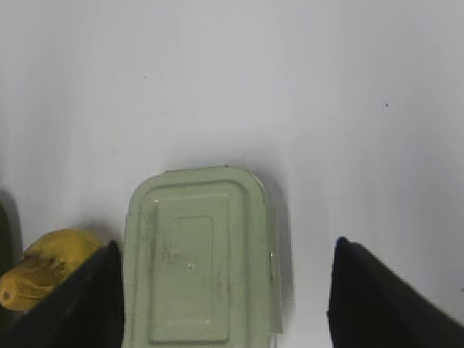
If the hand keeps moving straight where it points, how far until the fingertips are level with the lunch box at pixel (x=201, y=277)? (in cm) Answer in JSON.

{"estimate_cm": 16}

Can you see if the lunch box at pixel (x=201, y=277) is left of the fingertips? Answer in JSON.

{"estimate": true}

